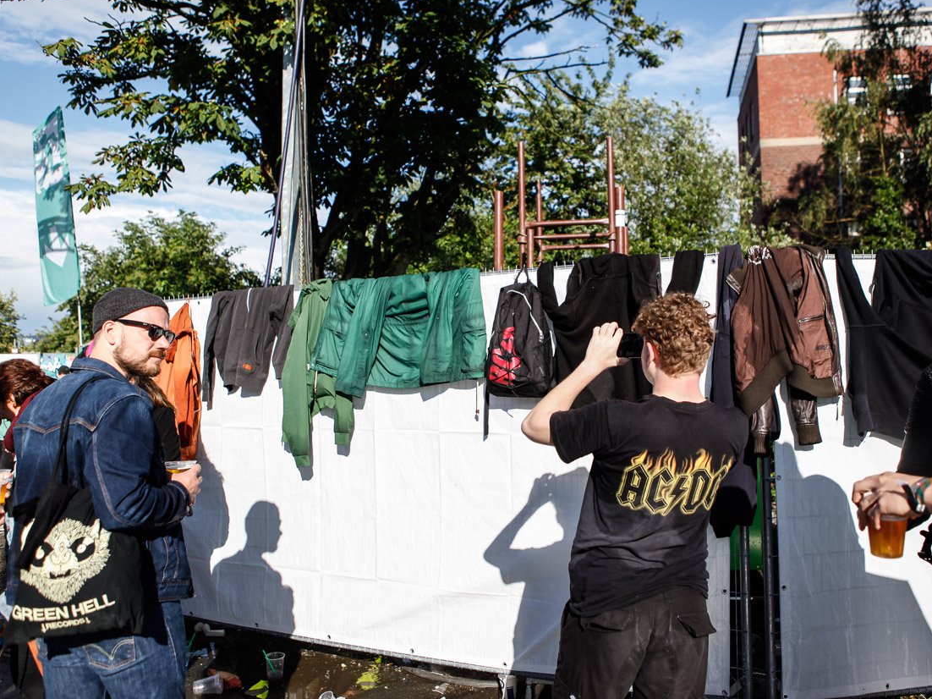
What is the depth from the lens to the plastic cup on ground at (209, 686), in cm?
443.8
